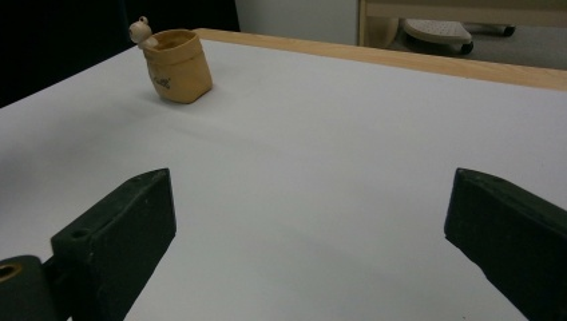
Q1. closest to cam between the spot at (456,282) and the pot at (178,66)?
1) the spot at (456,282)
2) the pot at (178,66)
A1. 1

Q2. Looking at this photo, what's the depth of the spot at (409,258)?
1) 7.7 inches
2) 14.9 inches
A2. 1

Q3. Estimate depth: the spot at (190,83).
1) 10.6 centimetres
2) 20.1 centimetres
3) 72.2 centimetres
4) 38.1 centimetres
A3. 4

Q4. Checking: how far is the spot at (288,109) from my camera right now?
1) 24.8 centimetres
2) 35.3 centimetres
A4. 2

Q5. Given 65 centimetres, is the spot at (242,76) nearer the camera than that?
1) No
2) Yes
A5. 2

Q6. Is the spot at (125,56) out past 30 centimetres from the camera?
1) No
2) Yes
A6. 2

